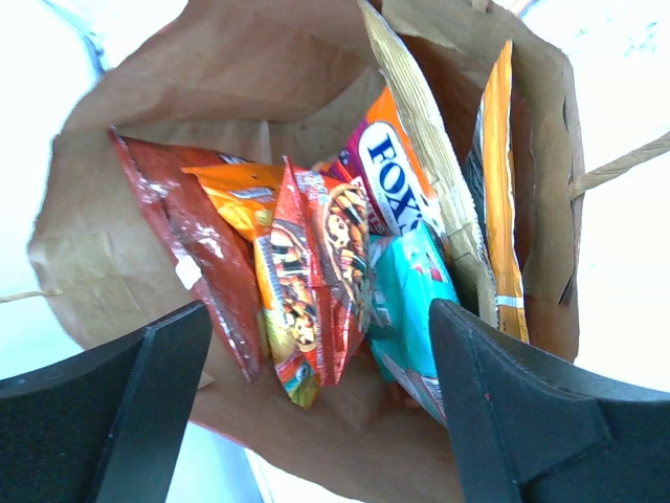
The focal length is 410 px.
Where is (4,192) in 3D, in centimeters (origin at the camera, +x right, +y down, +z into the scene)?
(-29.5, -5.7, 35.9)

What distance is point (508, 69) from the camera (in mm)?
142

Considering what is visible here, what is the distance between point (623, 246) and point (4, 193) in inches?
21.18

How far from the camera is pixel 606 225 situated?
1.138 feet

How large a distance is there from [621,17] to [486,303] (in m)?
0.34

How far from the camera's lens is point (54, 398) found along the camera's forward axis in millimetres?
67

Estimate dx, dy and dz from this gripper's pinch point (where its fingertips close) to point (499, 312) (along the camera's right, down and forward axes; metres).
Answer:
(0.066, 0.002, 0.001)

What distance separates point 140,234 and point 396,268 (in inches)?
8.03

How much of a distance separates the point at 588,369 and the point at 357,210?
278mm

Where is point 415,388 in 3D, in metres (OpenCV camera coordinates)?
(0.044, 0.076, 0.238)

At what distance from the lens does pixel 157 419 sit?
0.343ft

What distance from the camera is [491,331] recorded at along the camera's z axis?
0.350 feet

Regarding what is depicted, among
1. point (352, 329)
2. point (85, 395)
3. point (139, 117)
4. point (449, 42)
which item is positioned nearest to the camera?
point (85, 395)

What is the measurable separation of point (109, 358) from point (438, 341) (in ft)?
0.32

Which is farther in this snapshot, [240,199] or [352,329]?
[240,199]

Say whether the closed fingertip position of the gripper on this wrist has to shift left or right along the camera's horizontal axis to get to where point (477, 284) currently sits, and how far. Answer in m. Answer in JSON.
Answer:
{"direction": "right", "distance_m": 0.067}

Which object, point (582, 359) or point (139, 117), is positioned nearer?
point (139, 117)

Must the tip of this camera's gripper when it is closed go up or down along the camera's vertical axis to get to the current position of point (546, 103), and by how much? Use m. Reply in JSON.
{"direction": "up", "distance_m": 0.071}

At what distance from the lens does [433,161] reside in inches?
6.93

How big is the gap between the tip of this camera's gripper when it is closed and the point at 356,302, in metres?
0.06

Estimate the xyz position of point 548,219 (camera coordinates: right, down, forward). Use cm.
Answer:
(7.4, -1.3, 14.4)

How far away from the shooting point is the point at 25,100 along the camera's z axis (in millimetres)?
417

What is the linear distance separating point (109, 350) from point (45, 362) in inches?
12.33

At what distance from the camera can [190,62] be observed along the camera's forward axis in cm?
21.5

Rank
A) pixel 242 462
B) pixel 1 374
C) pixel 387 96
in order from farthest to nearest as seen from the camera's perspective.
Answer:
pixel 242 462 > pixel 1 374 > pixel 387 96

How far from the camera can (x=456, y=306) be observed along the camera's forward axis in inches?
5.15

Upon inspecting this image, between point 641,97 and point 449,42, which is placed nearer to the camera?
point 449,42
